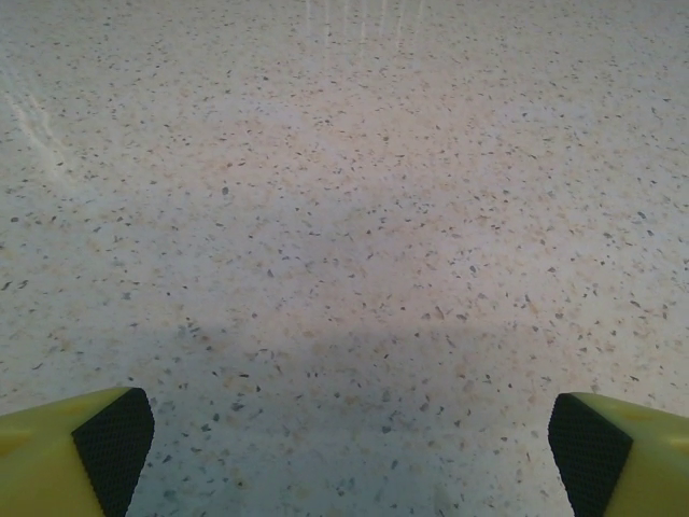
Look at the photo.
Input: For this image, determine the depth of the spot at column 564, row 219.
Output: Around 20.7 cm
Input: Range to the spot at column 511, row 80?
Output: Around 28.4 cm
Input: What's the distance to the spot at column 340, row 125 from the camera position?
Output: Around 24.9 cm
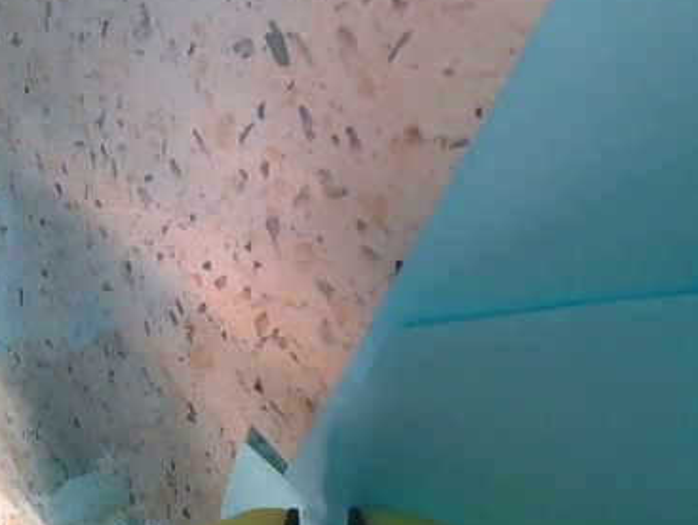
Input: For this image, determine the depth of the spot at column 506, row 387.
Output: Around 7.2 cm
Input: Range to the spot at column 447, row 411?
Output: Around 7.8 cm
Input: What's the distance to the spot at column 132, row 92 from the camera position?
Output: Around 10.7 cm
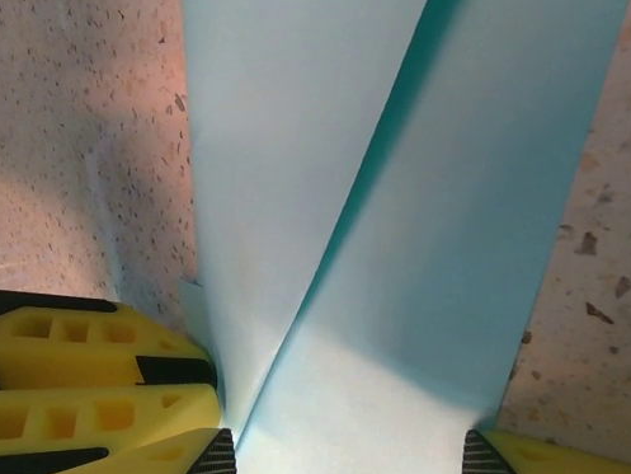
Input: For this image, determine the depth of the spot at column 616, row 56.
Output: Around 6.0 cm
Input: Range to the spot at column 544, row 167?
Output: Around 6.9 cm
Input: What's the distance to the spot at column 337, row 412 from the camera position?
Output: Around 11.7 cm
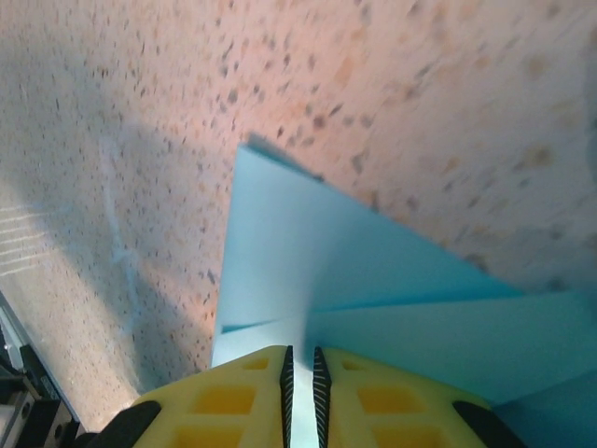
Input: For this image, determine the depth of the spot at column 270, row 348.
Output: Around 8.6 cm
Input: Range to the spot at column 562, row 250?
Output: Around 5.3 cm
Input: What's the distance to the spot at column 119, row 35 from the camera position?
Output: Around 12.5 cm
